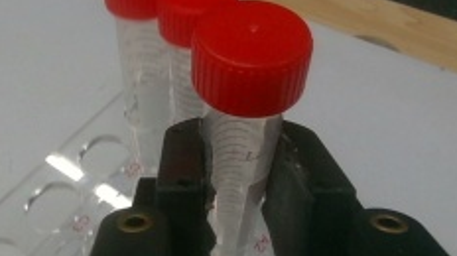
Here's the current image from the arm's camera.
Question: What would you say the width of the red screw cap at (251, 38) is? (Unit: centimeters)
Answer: Roughly 1.6 centimeters

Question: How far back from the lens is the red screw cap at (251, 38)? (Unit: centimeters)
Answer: Roughly 6.0 centimeters

